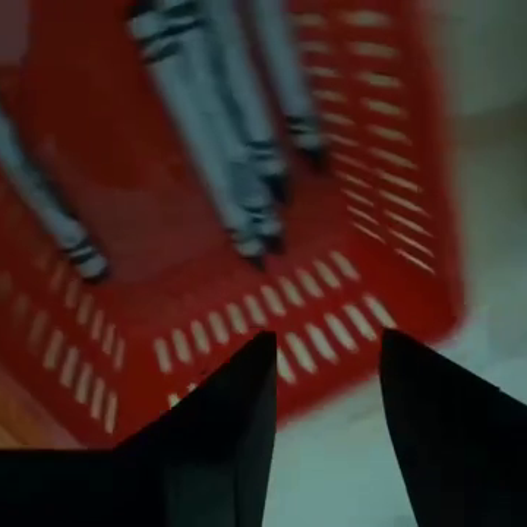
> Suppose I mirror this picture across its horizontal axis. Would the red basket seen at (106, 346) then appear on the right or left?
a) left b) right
a)
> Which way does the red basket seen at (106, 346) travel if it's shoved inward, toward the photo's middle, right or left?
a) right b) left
a)
